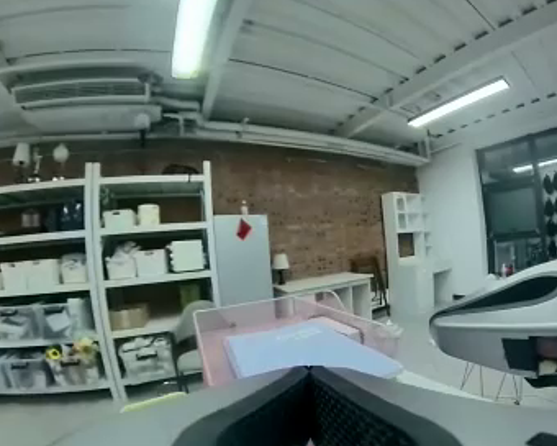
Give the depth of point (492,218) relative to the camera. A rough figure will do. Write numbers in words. Ten feet
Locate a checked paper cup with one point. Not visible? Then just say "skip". skip
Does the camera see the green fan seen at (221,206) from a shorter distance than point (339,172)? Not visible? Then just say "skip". skip
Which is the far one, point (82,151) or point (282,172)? Point (282,172)
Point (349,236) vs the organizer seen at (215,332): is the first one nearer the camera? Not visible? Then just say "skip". No
